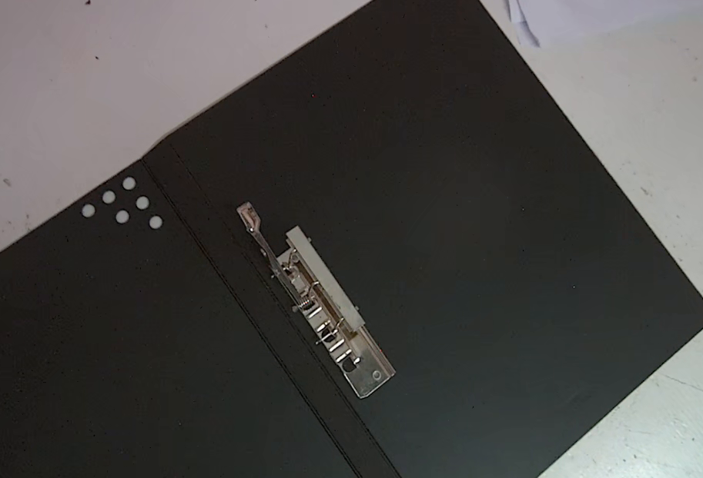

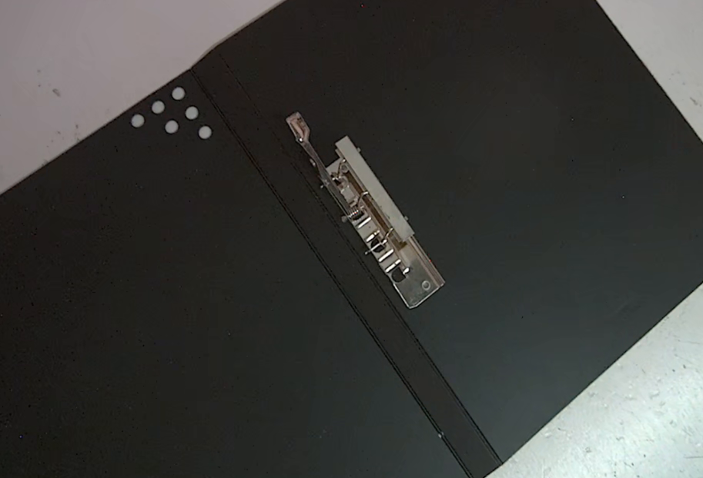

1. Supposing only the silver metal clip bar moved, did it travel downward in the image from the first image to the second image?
no
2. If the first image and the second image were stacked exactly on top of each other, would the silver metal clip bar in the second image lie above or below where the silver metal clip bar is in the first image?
above
